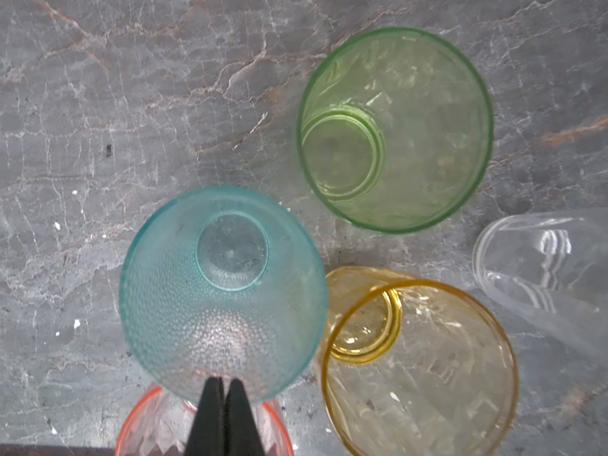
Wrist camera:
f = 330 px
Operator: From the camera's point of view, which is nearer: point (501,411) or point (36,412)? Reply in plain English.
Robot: In this photo, of point (501,411) and point (36,412), the one closer to the camera is point (501,411).
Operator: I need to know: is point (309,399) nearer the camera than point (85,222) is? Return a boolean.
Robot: False
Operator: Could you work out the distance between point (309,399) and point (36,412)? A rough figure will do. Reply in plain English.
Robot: The distance of point (309,399) from point (36,412) is about 8 inches.
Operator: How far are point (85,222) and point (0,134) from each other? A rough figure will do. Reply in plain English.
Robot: From point (85,222) to point (0,134) it is 4 inches.
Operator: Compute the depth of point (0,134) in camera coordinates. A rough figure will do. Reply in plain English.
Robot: From the lens, point (0,134) is about 8 inches away.
